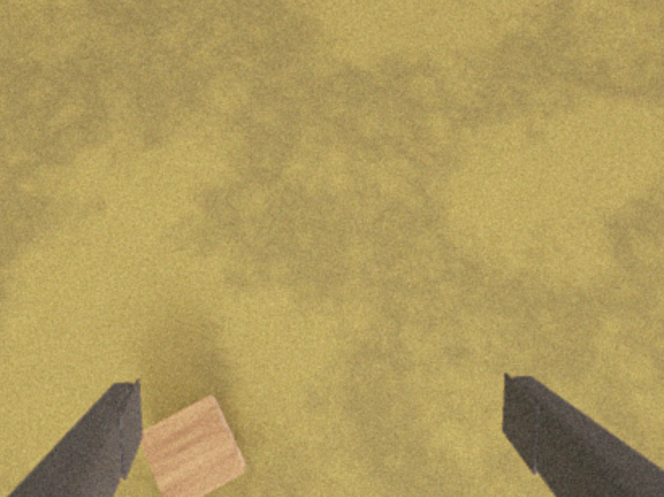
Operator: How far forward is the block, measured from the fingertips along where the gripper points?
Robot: 1.8 inches.
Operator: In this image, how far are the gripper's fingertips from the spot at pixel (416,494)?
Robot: 4.0 inches.
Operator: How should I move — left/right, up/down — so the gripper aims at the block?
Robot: 1.4 inches left, 1.7 inches down.
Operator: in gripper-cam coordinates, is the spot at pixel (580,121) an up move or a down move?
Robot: Up.
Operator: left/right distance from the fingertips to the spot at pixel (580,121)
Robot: 5.1 inches right.
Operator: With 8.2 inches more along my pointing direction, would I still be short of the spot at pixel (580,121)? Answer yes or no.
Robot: No.
